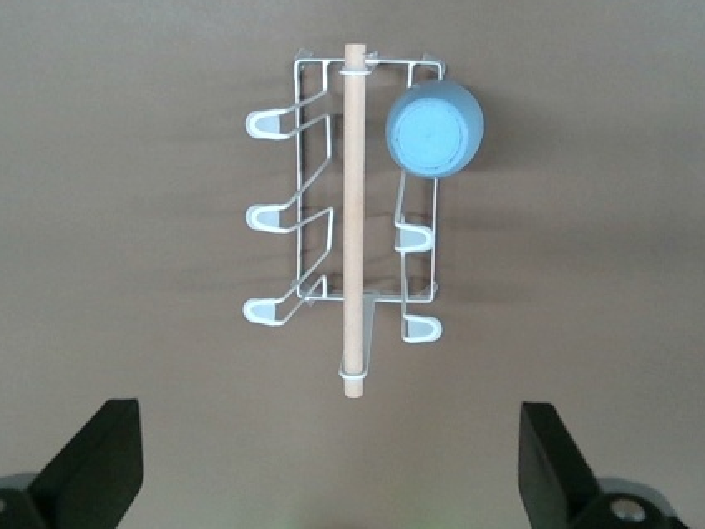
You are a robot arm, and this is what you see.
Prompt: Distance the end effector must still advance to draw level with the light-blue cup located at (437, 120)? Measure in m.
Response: 0.276 m

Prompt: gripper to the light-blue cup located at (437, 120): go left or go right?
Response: right

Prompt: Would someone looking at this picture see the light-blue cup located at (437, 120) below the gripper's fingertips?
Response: no

